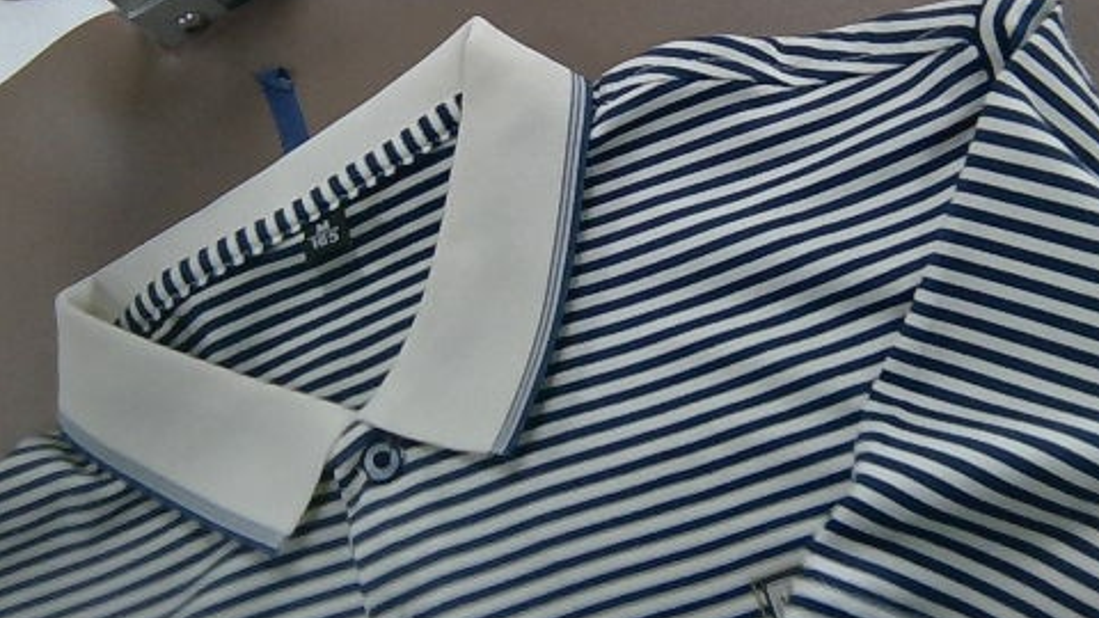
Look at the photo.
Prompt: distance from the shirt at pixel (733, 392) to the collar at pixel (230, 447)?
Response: About 0.146 m apart.

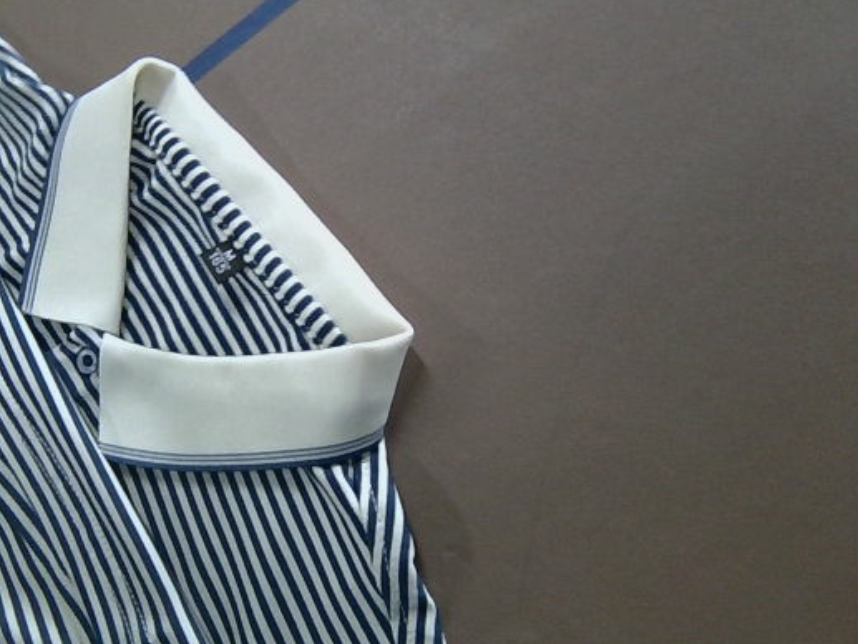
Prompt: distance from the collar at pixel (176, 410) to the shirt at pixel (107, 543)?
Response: About 0.056 m apart.

